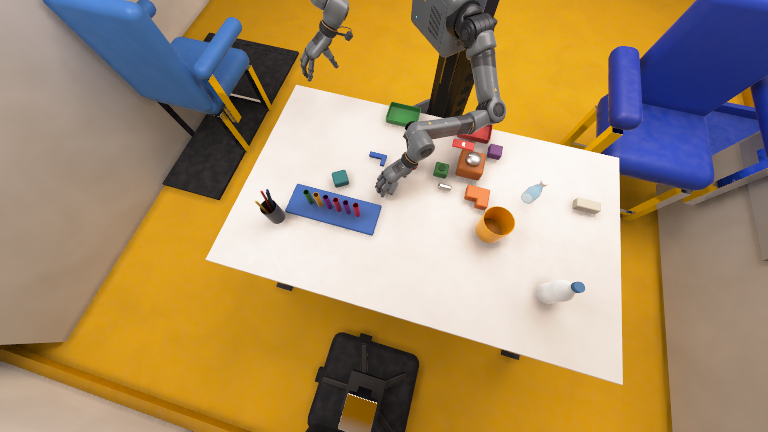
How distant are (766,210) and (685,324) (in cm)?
66.1

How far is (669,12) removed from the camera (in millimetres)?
2690

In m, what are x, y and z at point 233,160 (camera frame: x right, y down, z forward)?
(-1.084, -0.400, 2.059)

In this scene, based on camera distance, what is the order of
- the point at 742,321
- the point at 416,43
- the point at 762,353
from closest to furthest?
the point at 762,353 < the point at 742,321 < the point at 416,43

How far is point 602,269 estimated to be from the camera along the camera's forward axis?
104.6 cm

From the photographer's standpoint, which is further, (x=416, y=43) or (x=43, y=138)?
(x=416, y=43)

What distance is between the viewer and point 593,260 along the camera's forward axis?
1.06 metres

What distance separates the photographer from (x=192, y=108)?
1676mm

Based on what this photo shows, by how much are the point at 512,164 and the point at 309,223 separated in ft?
2.86

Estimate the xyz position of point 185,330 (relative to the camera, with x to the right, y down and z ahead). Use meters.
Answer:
(-1.161, 0.669, 1.672)

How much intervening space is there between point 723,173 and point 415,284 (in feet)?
6.09

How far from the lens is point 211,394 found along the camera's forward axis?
1.55m

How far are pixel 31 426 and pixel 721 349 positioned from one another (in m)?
2.98

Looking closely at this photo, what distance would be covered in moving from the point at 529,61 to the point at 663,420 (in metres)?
2.60

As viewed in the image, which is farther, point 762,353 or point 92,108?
point 92,108

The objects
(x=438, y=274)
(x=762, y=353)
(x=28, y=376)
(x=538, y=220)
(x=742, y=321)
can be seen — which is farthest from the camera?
(x=28, y=376)

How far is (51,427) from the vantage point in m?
1.15

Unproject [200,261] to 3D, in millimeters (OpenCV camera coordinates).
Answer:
(-1168, 290, 1820)

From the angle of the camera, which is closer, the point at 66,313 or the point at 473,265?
the point at 473,265

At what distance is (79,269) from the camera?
1618 millimetres

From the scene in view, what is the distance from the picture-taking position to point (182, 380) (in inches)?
62.16

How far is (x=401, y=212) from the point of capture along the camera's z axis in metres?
1.13

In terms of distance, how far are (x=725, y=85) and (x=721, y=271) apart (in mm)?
914
